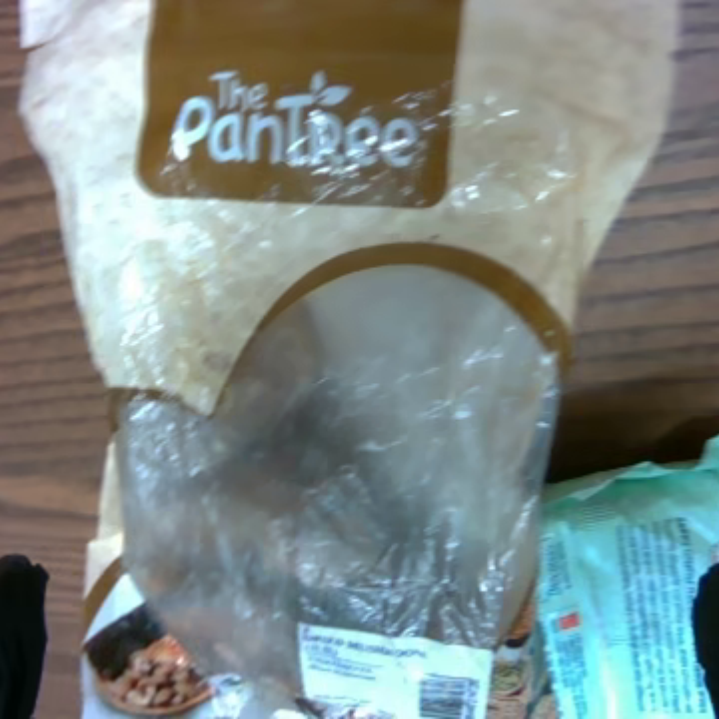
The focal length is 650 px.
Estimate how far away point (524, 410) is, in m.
0.137
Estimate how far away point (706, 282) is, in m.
0.166
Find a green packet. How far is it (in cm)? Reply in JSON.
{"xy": [646, 520], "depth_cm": 16.1}
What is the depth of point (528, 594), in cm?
15.0
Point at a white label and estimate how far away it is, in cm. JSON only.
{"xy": [412, 678], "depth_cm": 16.4}
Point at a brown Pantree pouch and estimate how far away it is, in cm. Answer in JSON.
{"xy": [344, 166], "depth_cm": 13.5}
